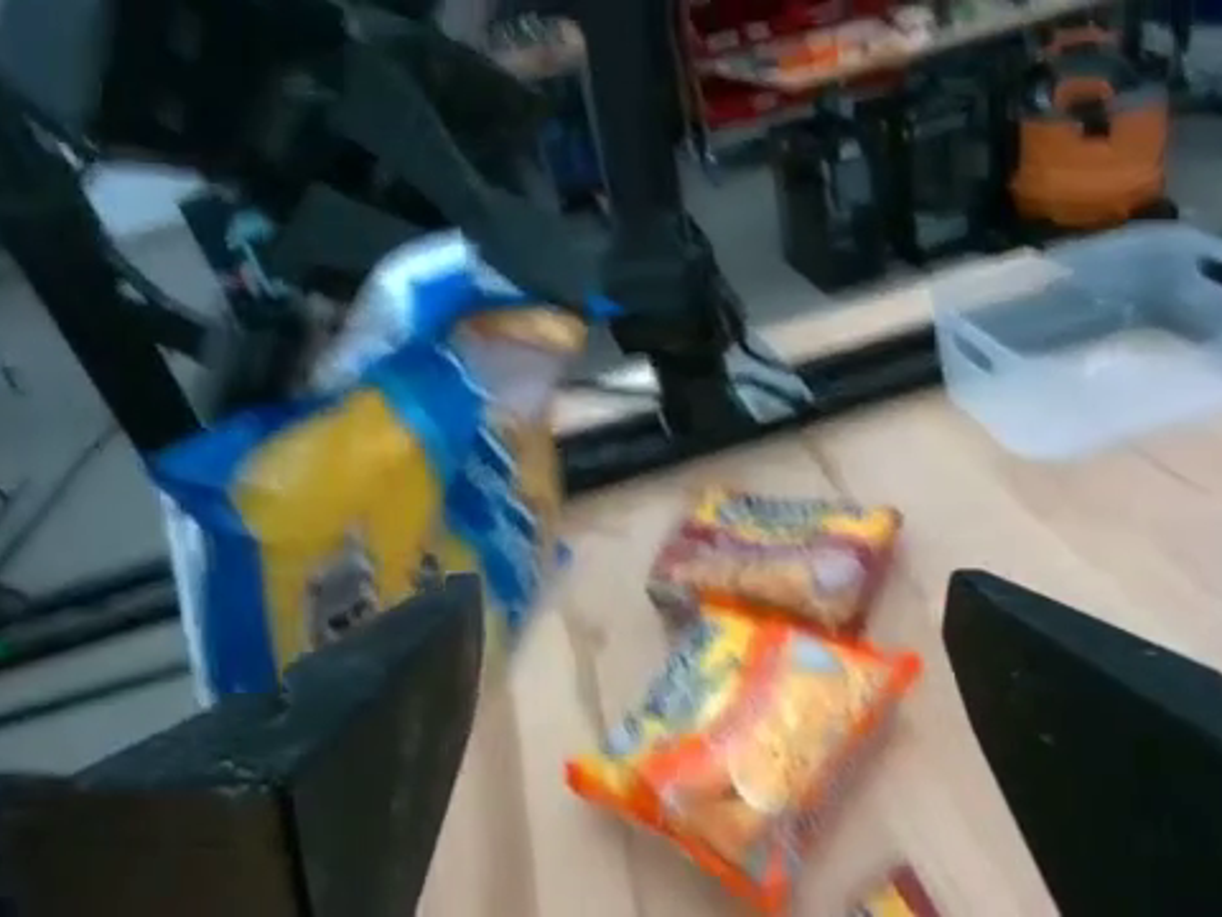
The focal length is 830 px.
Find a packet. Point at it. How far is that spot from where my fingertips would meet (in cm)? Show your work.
Where the fingertips would meet: pixel (712, 603), depth ≈ 10.9 cm
Packet: pixel (721, 765), depth ≈ 35.5 cm
Forward = object depth − fingertip depth = 35.5 − 10.9 = 24.6 cm
Right of the fingertips ≈ 2.8 cm
Down from the fingertips ≈ 11.2 cm
Total distance = √(forward² + right² + down²) = √(24.6² + 2.8² + 11.2²) = 27.2 cm
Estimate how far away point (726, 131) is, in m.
3.702
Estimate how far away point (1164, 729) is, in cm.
6.8
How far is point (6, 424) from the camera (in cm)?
347.6
